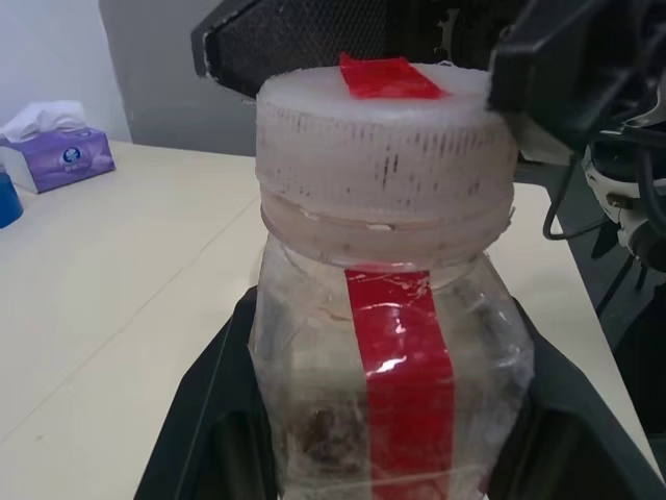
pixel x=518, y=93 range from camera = 6.0 centimetres
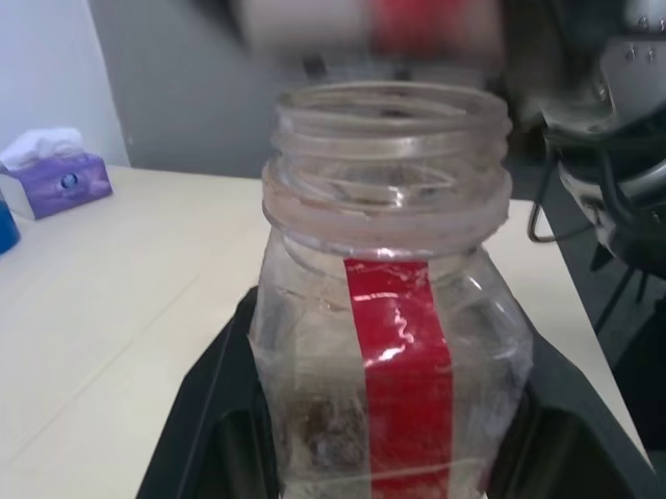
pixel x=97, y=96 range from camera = 79.6 centimetres
